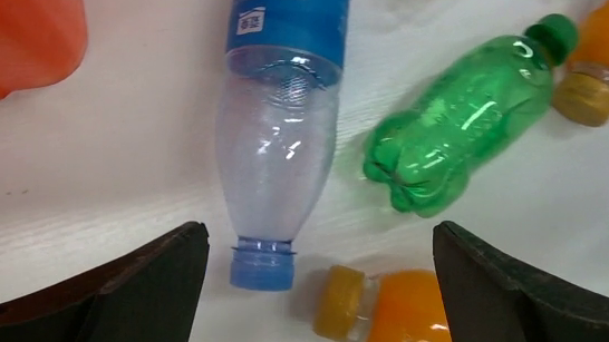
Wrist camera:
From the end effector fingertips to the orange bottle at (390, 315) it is 9.4cm.
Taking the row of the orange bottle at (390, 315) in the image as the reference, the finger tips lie above it.
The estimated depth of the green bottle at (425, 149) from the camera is 22.9cm.
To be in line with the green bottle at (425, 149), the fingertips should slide 5.2cm to the right.
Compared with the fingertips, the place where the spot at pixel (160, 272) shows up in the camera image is lower.
